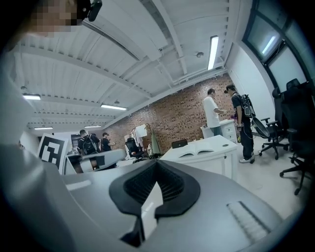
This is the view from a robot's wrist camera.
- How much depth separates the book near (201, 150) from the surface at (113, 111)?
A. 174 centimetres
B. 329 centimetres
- B.
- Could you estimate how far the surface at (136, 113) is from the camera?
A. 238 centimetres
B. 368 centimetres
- B.
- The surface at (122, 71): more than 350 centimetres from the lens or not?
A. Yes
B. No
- B.
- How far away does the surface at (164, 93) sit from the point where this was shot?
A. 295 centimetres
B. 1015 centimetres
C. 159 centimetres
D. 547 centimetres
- A.
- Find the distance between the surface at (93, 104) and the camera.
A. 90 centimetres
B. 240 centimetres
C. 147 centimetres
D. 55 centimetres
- B.
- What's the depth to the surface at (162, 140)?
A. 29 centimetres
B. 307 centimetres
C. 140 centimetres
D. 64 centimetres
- B.
